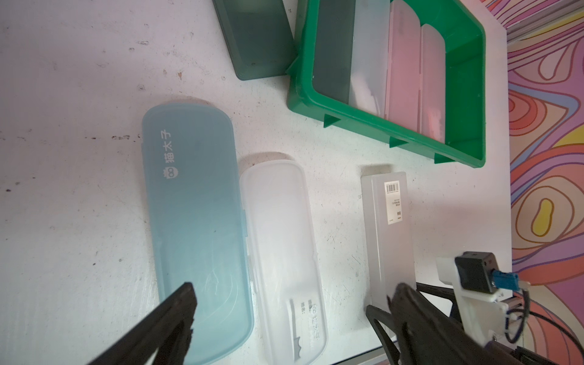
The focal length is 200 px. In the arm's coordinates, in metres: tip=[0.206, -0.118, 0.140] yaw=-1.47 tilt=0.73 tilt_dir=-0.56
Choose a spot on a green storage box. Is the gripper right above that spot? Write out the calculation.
Green storage box: pixel (323, 36)
Spot straight below the gripper: (235, 244)
Gap right in the image ≈ 0.090 m
Gap up in the image ≈ 0.218 m
Image right, in the arm's axes = (cos(yaw), sin(yaw)) = (cos(-1.47), sin(-1.47)) = (0.101, -0.995)
Image up, in the arm's axes = (-sin(yaw), cos(yaw)) = (0.995, 0.101)
Move = gap right · image right + gap up · image up = 0.090 · (0.101, -0.995) + 0.218 · (0.995, 0.101) = (0.226, -0.068) m
New position = tip + move = (0.206, -0.118) + (0.226, -0.068) = (0.432, -0.186) m
Length of the move = √(0.226² + (-0.068)²) = 0.236 m
Lined up (within 0.02 m)? 0.236 ≥ 0.02, so no
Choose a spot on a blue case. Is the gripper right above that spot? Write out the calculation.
Blue case: pixel (197, 226)
Spot straight below the gripper: (235, 244)
Gap right in the image ≈ -0.034 m
Gap up in the image ≈ 0.019 m
Image right, in the arm's axes = (cos(yaw), sin(yaw)) = (cos(-1.47), sin(-1.47)) = (0.101, -0.995)
Image up, in the arm's axes = (-sin(yaw), cos(yaw)) = (0.995, 0.101)
Move = gap right · image right + gap up · image up = -0.034 · (0.101, -0.995) + 0.019 · (0.995, 0.101) = (0.015, 0.036) m
New position = tip + move = (0.206, -0.118) + (0.015, 0.036) = (0.221, -0.082) m
Length of the move = √(0.015² + 0.036²) = 0.039 m
Lined up (within 0.02 m)? 0.039 ≥ 0.02, so no
